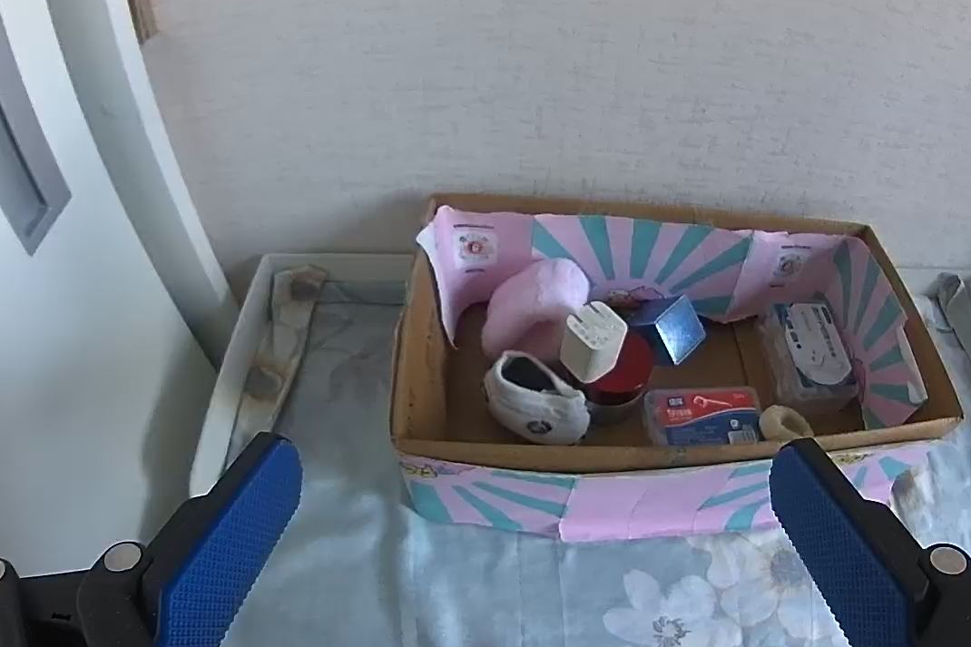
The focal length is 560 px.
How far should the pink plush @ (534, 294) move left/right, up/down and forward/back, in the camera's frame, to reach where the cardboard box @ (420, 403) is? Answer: 62 mm left, 61 mm down, 51 mm back
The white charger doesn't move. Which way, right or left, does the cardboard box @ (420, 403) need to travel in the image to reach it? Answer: right
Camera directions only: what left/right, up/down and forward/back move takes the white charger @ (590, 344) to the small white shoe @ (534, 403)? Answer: 33 mm left, 34 mm down, 7 mm back
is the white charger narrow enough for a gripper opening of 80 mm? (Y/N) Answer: Y
